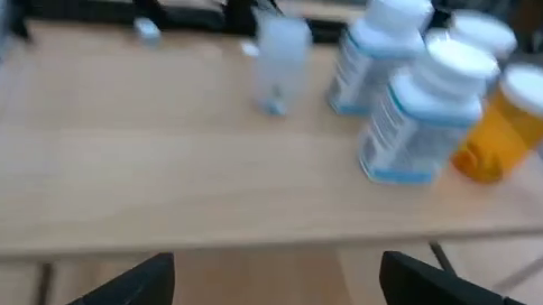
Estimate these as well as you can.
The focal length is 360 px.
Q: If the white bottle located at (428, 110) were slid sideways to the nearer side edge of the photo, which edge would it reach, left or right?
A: Right
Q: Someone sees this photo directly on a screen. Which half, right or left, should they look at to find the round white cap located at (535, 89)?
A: Right
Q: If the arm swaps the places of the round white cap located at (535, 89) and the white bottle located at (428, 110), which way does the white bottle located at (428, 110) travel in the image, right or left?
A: Right
